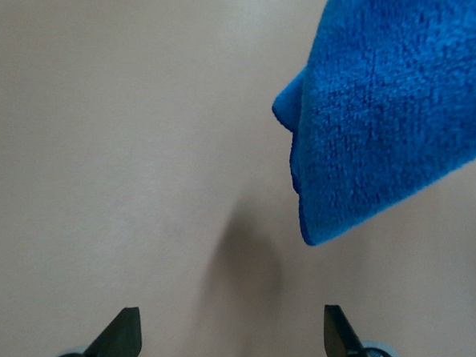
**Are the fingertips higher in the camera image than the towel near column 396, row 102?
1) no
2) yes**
1

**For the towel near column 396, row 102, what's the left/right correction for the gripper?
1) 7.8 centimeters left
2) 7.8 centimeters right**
2

